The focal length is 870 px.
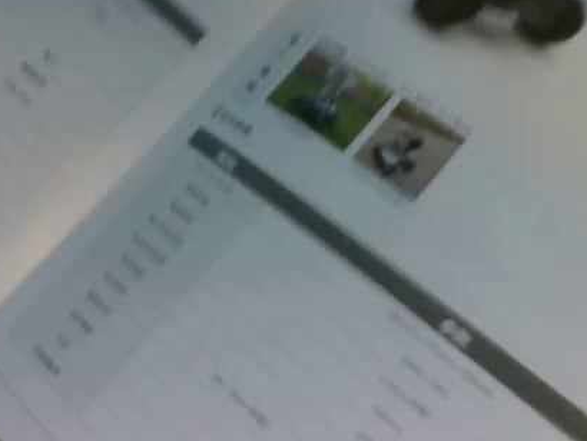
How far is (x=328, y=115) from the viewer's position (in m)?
0.259

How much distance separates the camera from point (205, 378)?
239mm

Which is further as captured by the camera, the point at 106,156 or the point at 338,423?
the point at 106,156

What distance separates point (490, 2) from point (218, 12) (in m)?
0.090

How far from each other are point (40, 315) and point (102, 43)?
0.311ft

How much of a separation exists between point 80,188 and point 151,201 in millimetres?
28

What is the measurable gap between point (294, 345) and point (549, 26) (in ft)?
0.388

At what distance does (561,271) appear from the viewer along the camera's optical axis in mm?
227

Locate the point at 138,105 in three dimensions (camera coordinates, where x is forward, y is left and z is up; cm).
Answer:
(28.4, 5.0, 3.7)

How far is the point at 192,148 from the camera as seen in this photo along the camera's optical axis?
269mm

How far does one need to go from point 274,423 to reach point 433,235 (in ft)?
0.215

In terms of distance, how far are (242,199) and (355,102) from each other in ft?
0.146

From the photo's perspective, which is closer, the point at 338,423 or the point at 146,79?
the point at 338,423

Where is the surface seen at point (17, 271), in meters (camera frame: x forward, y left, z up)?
(0.275, 0.085, -0.016)

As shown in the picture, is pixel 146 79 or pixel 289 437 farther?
pixel 146 79

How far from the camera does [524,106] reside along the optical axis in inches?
9.67

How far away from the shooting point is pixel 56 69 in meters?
0.299

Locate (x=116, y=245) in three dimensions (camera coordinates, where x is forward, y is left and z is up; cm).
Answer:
(26.4, 5.3, -0.7)

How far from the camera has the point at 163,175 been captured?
26.8 cm

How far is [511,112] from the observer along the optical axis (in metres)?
0.245

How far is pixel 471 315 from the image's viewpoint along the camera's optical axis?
226 mm
